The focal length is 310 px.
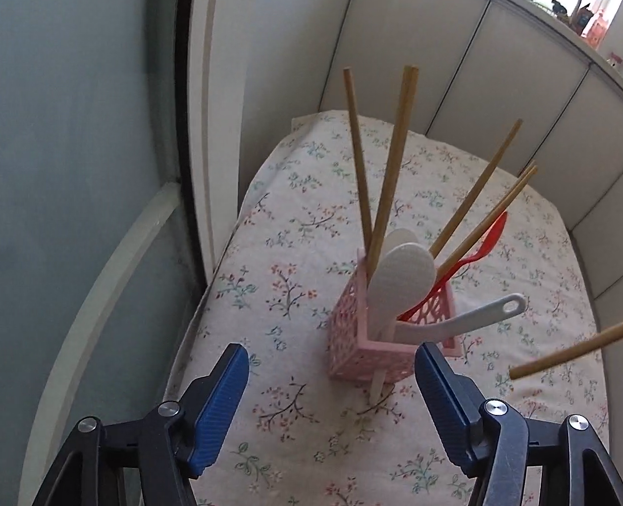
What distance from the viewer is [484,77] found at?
758mm

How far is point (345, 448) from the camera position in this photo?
0.729ft

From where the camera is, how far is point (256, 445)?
0.211m

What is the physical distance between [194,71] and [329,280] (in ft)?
0.788

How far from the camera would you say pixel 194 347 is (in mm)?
247

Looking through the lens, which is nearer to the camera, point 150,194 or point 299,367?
point 150,194

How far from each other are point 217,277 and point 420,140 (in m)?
0.480

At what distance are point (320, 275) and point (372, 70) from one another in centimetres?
88.4

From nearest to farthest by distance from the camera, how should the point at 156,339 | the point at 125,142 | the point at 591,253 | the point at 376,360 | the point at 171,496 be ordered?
the point at 171,496, the point at 125,142, the point at 376,360, the point at 156,339, the point at 591,253

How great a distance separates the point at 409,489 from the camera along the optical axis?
203 mm

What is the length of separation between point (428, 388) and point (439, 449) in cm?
21.5

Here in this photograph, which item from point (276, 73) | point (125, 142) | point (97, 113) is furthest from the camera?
point (276, 73)

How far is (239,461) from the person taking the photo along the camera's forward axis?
7.86 inches

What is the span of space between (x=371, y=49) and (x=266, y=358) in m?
0.990

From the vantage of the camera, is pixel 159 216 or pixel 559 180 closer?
pixel 159 216

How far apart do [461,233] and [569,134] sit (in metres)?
0.867

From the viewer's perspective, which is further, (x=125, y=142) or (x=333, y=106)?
(x=333, y=106)

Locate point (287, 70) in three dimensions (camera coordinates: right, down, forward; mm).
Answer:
(-60, -419, 608)

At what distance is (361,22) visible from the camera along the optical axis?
30.46 inches

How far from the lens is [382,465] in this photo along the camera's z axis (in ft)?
0.708

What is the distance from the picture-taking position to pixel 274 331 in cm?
27.5

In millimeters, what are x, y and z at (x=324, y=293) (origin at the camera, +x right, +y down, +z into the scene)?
(13, 41, 310)

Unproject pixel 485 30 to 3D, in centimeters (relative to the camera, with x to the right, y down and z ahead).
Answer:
(51.6, -70.6, 64.2)
